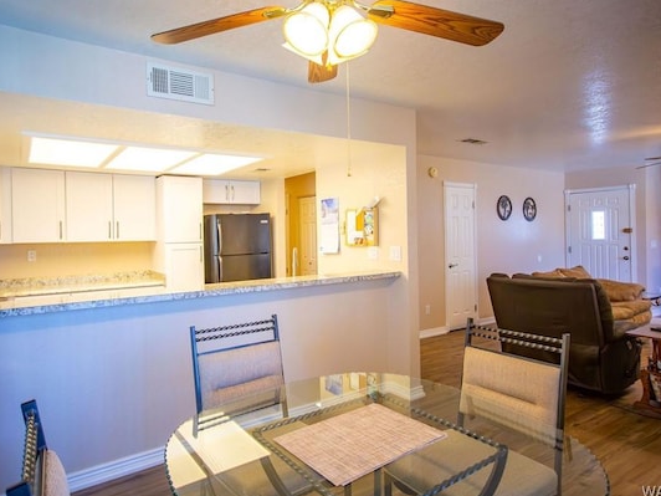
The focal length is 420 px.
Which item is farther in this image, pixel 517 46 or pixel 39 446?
pixel 517 46

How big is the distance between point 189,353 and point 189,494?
135 centimetres

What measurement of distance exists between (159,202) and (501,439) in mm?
3966

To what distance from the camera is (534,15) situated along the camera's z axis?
2027 mm

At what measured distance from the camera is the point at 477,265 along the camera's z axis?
20.5 ft

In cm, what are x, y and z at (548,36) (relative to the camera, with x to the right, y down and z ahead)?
(115, -112, 226)

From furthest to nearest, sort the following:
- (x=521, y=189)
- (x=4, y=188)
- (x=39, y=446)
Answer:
(x=521, y=189) → (x=4, y=188) → (x=39, y=446)

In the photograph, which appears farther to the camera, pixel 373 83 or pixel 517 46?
pixel 373 83

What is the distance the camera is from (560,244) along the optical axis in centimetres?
764

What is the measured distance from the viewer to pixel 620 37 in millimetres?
2311

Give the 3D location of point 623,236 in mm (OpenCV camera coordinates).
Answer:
(4703, -183, 6989)

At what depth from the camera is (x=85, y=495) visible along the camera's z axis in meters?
2.21

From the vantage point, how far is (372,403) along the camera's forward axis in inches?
75.3

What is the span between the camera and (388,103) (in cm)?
332

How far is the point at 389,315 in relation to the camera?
3.63m

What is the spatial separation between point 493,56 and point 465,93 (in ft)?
2.16

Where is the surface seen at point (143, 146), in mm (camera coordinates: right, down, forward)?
(-1370, -746, 3029)

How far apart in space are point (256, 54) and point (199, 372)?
171 cm

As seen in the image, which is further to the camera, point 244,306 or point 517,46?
point 244,306

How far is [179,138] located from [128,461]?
80.6 inches

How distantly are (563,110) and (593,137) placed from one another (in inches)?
58.8

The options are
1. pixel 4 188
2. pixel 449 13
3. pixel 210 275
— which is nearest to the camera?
pixel 449 13

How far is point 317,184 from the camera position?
444 cm
